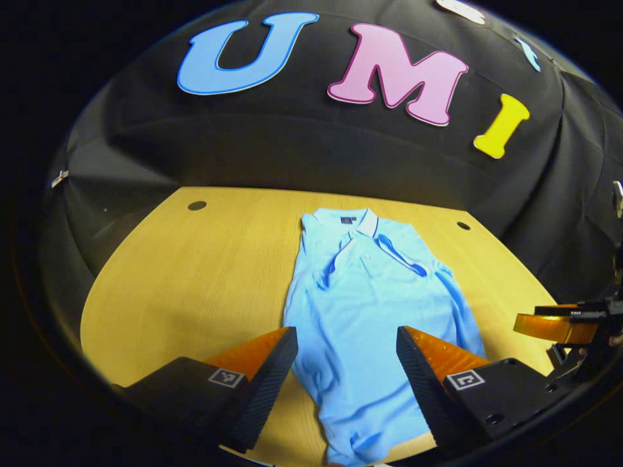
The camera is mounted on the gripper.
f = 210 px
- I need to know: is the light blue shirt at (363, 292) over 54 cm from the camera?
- no
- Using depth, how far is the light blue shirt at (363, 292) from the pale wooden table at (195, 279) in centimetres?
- 27.3 cm
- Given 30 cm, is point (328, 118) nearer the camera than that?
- no
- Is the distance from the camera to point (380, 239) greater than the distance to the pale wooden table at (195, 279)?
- yes
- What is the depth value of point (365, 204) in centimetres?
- 58.6 cm
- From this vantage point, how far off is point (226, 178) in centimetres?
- 56.8 cm
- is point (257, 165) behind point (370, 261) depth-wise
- yes
